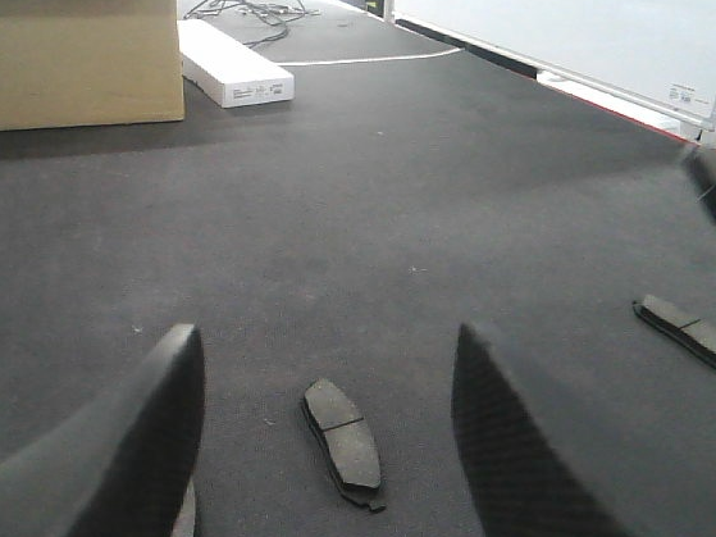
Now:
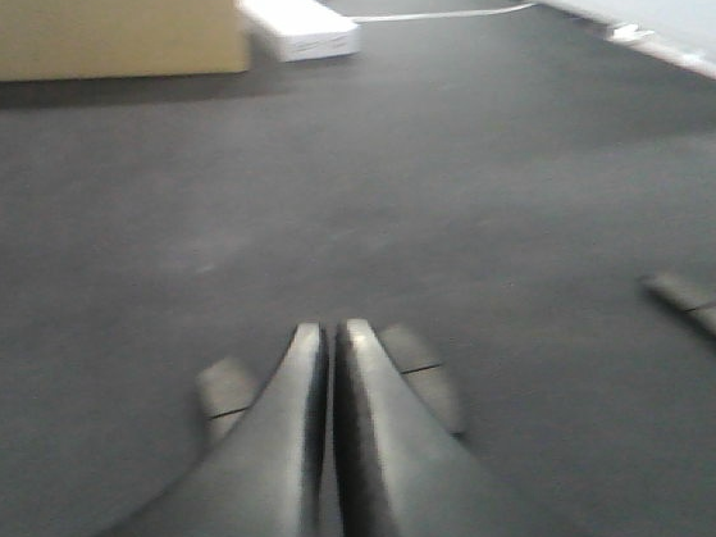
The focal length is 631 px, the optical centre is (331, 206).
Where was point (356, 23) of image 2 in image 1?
[291, 70]
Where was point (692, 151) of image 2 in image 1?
[604, 193]
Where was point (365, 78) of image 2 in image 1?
[301, 125]
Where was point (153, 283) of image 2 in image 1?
[82, 347]
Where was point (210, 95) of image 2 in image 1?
[147, 145]
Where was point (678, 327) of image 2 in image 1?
[584, 368]
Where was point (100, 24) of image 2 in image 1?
[33, 78]
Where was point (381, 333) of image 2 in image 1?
[308, 389]
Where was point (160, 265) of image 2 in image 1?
[90, 327]
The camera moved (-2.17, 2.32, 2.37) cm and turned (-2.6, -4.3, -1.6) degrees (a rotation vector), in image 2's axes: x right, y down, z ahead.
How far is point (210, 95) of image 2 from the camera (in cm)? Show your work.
Match in image 1: (147, 145)
Lens distortion: small
Without the rotation = (147, 145) rotated by (2.6, 4.3, 1.6) degrees = (199, 113)
Parallax in y = 113 - 95 = 18 px
Pixels from centre = 113 - 206 = -93 px
Depth = (focal length × move down - pixels from centre × move ahead) / parallax = (631 × 2.32 - (-93) × 2.37) / 18 = (1463.92 - (-220.41)) / 18 = 1684.33 / 18 = 93.6 cm
